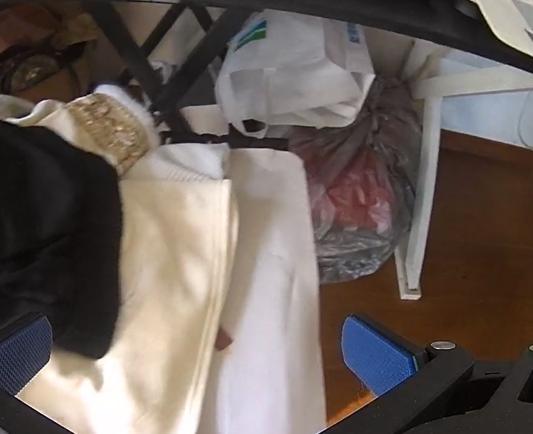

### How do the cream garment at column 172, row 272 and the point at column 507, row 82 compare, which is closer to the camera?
the cream garment at column 172, row 272

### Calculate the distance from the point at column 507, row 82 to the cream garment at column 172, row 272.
674 millimeters

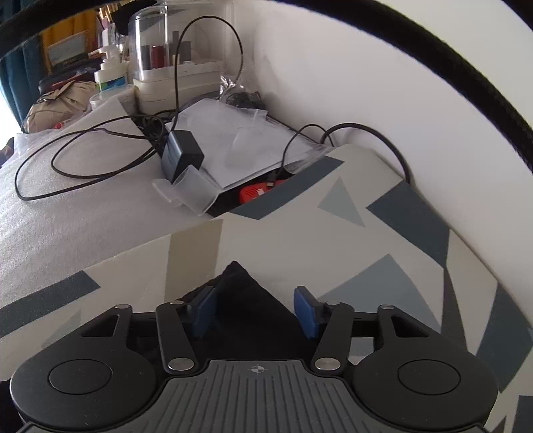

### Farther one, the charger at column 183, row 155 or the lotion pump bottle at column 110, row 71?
the lotion pump bottle

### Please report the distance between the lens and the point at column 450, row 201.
252 millimeters

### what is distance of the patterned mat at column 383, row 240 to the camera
211 millimeters

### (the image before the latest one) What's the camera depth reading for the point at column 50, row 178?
405 millimeters

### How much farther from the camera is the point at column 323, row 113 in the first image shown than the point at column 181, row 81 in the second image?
469 millimeters

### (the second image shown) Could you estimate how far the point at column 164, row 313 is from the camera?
81 millimeters

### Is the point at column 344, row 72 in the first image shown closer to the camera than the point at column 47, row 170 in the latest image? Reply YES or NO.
NO

